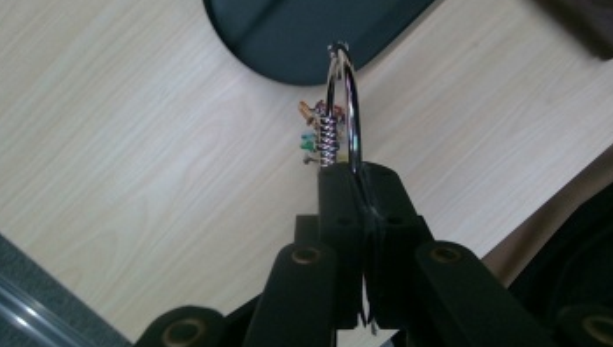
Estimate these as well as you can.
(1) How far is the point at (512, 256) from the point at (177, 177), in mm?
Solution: approx 349 millimeters
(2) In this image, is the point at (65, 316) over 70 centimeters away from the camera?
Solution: Yes.
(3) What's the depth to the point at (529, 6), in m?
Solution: Close to 0.303 meters.
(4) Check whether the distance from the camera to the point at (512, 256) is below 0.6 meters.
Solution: Yes.
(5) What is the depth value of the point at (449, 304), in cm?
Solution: Approximately 5.8 centimeters.
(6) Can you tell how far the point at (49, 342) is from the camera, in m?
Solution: Close to 1.091 meters.
